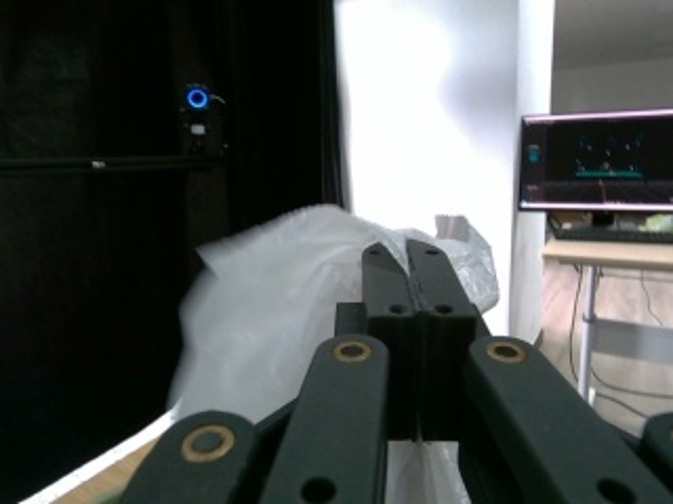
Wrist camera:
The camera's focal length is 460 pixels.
Under 0.9 meters from the camera, point 472,150?

Nope.

Please report the distance between the lens and point 59,316. Roughly is fine.

1.3 meters.

Along the viewing direction, how far away is point 127,187? Roughly is fine.

1.4 meters.

dist point 631,213 to point 472,150? Roughly is fine.

0.6 meters.

How far into the scene is point 631,213, counting from the camera? Roughly is fine.

1.6 meters.

